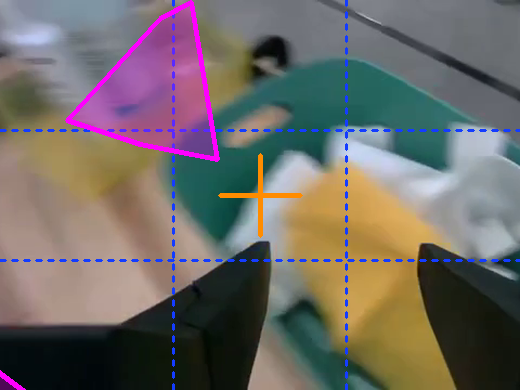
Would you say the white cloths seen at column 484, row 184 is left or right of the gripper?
right
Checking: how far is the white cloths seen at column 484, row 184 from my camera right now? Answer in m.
0.230
